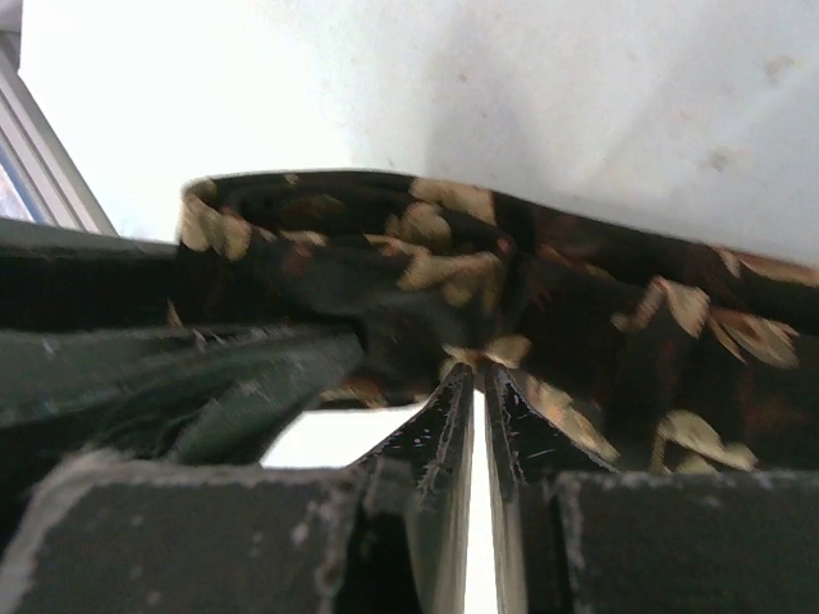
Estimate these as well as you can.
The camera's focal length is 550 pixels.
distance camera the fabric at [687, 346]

~12.6 centimetres

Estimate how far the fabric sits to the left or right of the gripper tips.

4.8 centimetres right

